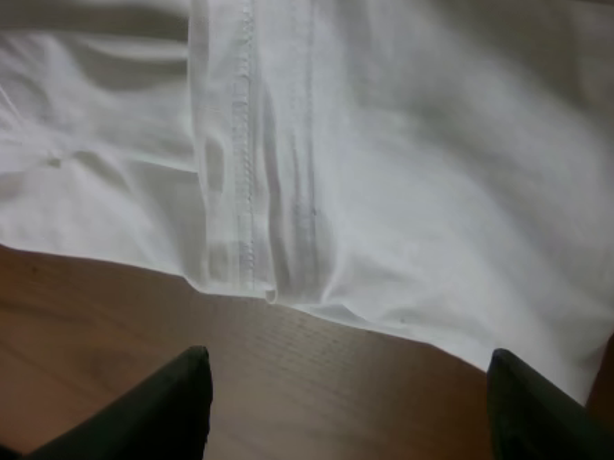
(1) vertical offset, wrist-cam image, gripper line to the white garment at (303,138)
I need it in mm.
Solution: up: 31
(2) How far ahead of the fingertips is the white garment at (303,138), measured along the gripper's pointing direction, in mm? Digits only.
Solution: 86
(3) Say whether the white garment at (303,138) is left of the gripper. Return a boolean.
Solution: true
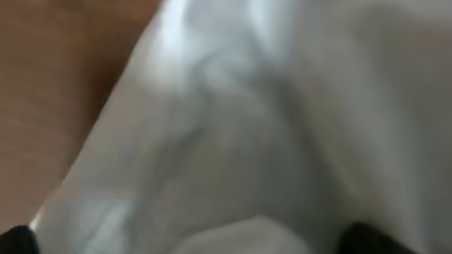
(4) vertical offset, wrist-cam image, gripper line to the white garment at (326,101)
I need it in mm.
Solution: up: 34
(5) How far ahead of the fingertips is the white garment at (326,101), measured along the gripper's pointing direction, in mm? Digits only.
Solution: 16
(6) Say whether the white garment at (326,101) is left of the gripper. Return a boolean.
Solution: false
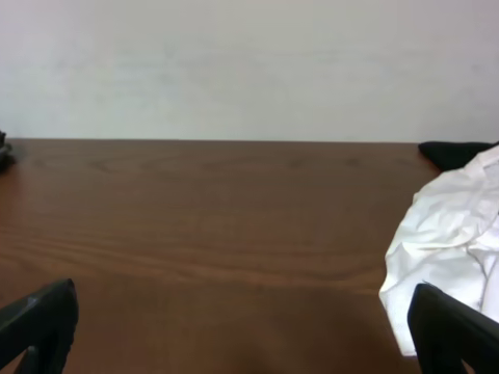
(7) How far ahead of the fingertips is the white garment at (452,250), measured along the gripper's pointing direction, in mm? Digits only.
Solution: 201
(8) Say whether the white garment at (452,250) is left of the gripper. Return a boolean.
Solution: false
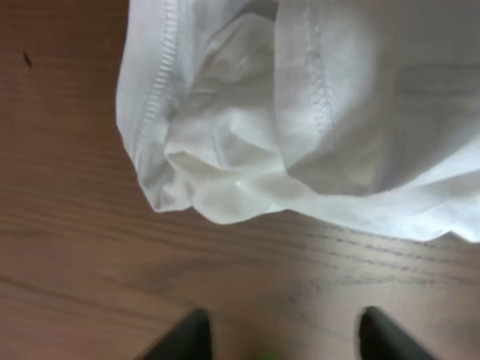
(9) How far ahead of the fingertips is the white garment at (411,119), measured along the gripper's pointing direction, in mm? Digits only.
Solution: 27
(10) Say whether the white garment at (411,119) is left of the gripper. Return a boolean.
Solution: false
